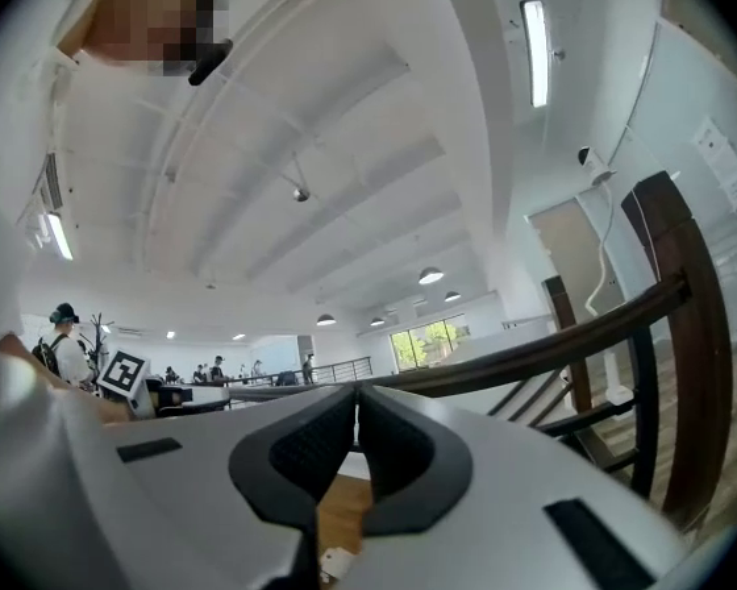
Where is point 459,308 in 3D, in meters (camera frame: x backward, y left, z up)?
(-6.031, -2.914, -0.447)

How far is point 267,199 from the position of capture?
9.897 feet

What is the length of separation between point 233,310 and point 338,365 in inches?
138.10

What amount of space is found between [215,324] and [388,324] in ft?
17.44

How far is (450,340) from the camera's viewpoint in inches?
237.06

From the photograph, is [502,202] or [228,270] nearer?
[502,202]

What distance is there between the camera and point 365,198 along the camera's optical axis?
134.41 inches

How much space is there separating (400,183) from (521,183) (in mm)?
2065

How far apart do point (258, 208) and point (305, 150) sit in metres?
1.50

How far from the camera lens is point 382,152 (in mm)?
2722

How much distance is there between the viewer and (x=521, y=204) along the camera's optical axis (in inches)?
98.63

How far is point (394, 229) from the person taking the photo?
4676mm

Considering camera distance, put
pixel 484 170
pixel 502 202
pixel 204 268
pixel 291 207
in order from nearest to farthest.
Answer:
pixel 484 170 < pixel 502 202 < pixel 291 207 < pixel 204 268

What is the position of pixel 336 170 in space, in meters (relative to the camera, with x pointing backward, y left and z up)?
(-2.877, 0.512, 2.027)

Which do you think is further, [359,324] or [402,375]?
[359,324]

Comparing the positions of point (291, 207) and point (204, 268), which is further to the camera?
point (204, 268)

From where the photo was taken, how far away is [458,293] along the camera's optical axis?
610.4 cm

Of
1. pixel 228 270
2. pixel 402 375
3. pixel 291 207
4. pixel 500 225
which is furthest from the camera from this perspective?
pixel 228 270

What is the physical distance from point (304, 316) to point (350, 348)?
175.1cm

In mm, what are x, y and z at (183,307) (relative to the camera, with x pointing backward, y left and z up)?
(-4278, 5138, -381)

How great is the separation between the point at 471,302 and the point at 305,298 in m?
5.28

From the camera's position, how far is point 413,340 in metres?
6.31

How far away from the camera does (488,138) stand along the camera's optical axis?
1.04 meters
